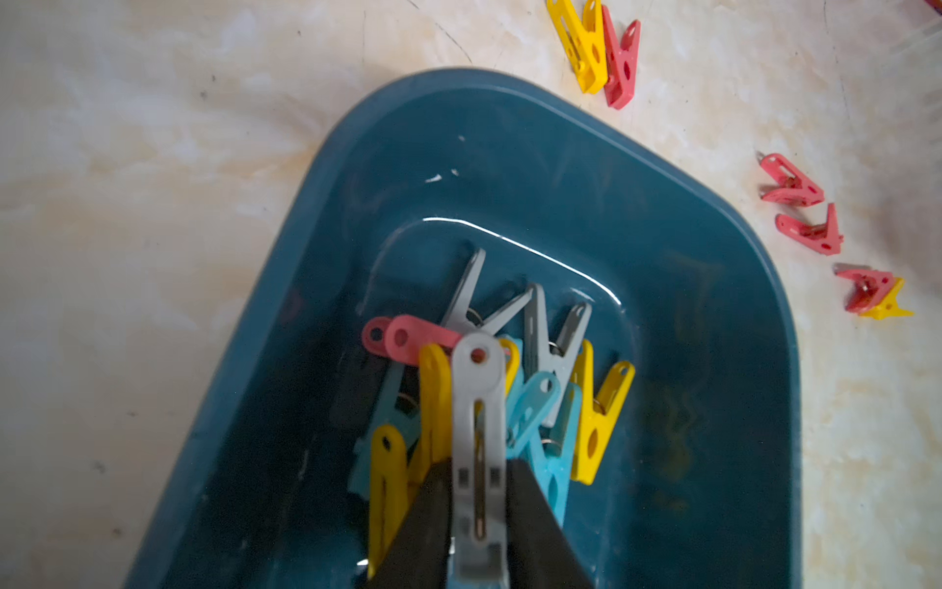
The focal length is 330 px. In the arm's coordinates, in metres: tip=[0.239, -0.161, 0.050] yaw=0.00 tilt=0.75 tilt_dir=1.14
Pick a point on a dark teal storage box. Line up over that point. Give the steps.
Dark teal storage box: pixel (715, 357)
Going straight down, the gripper lands at: (476, 478)
Error right in the picture ≈ 0.105 m
Error up in the picture ≈ 0.033 m
Picture right, in the arm's axes = (cos(yaw), sin(yaw)) = (cos(0.00), sin(0.00)) = (1.000, 0.000)
Picture up, in the arm's axes = (-sin(yaw), cos(yaw)) = (0.000, 1.000)
Move = error right × picture right + error up × picture up = 0.105 × (1.000, 0.000) + 0.033 × (0.000, 1.000) = (0.105, 0.033) m
New position = tip + move = (0.239, -0.161) + (0.105, 0.033) = (0.344, -0.128) m
Length of the move = √(0.105² + 0.033²) = 0.110 m
Already lined up (within 0.02 m)? 0.110 ≥ 0.02, so no
